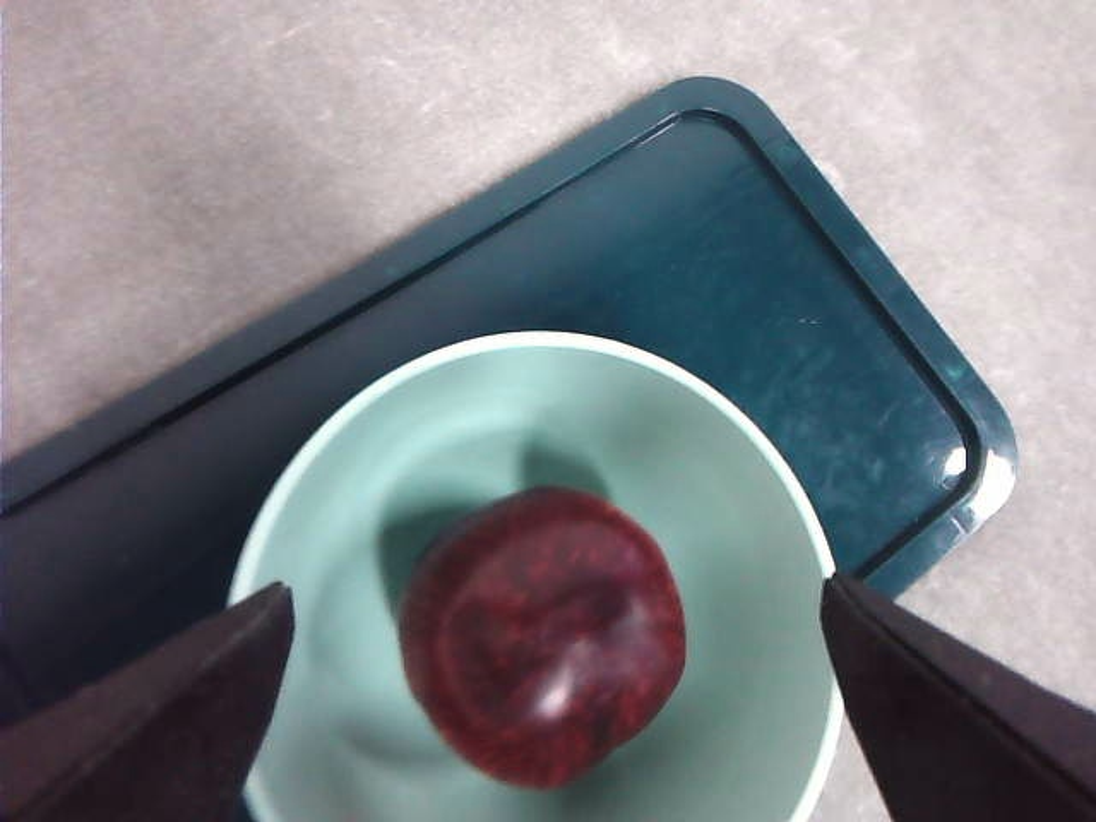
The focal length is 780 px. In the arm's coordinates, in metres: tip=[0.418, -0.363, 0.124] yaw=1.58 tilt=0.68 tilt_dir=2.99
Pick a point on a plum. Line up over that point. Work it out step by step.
Plum: at (543, 639)
Where the gripper would land: (545, 612)
Error right in the image ≈ 0.000 m
Error up in the image ≈ -0.005 m
Image right, in the arm's axes = (cos(yaw), sin(yaw)) = (cos(1.58), sin(1.58)) = (-0.009, 1.000)
Image up, in the arm's axes = (-sin(yaw), cos(yaw)) = (-1.000, -0.009)
Move = error right * image right + error up * image up = 0.000 * (-0.009, 1.000) + (-0.005) * (-1.000, -0.009) = (0.005, 0.000) m
New position = tip + move = (0.418, -0.363) + (0.005, 0.000) = (0.423, -0.363) m
Distance to move = sqrt(0.005^2 + 0.000^2) = 0.005 m
Lined up before the move (within 0.02 m)? 0.005 < 0.02, so yes
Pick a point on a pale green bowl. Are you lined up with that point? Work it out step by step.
Pale green bowl: at (720, 497)
Where the gripper would land: (545, 612)
Error right in the image ≈ 0.042 m
Error up in the image ≈ 0.027 m
Image right, in the arm's axes = (cos(yaw), sin(yaw)) = (cos(1.58), sin(1.58)) = (-0.009, 1.000)
Image up, in the arm's axes = (-sin(yaw), cos(yaw)) = (-1.000, -0.009)
Move = error right * image right + error up * image up = 0.042 * (-0.009, 1.000) + 0.027 * (-1.000, -0.009) = (-0.027, 0.042) m
New position = tip + move = (0.418, -0.363) + (-0.027, 0.042) = (0.391, -0.321) m
Distance to move = sqrt((-0.027)^2 + 0.042^2) = 0.050 m
Lined up (within 0.02 m)? 0.050 >= 0.02, so no
